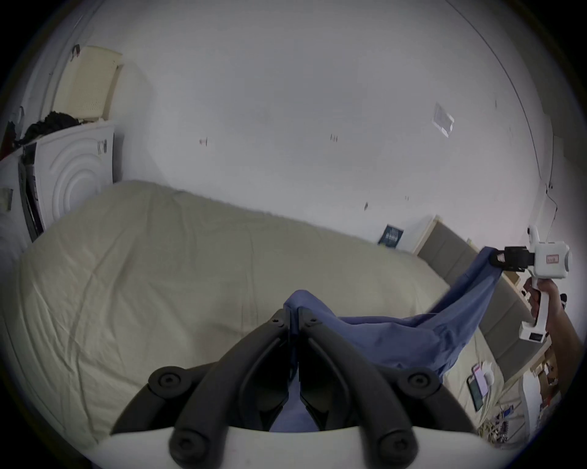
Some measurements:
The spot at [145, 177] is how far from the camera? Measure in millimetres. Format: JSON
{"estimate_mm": 775}
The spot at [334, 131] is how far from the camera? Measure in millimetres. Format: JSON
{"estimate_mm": 768}
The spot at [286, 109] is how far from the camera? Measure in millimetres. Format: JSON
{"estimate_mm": 703}
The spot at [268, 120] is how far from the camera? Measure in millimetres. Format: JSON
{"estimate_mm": 724}
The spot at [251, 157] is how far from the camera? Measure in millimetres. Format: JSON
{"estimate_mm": 806}
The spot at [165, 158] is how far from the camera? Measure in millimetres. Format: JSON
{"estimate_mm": 746}
